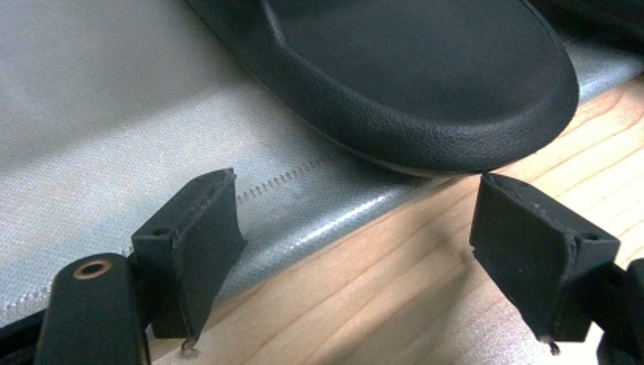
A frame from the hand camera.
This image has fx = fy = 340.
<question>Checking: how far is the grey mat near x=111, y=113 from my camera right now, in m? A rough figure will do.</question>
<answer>0.13 metres.</answer>
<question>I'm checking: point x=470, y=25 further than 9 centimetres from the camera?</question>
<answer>Yes.</answer>
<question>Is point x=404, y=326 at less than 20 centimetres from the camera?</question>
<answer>Yes.</answer>
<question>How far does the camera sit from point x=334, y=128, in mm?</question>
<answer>95 millimetres.</answer>
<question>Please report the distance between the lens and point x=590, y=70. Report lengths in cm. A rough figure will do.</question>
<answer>14 centimetres.</answer>
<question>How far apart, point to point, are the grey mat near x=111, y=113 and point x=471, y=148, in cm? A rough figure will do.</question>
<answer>13 centimetres.</answer>
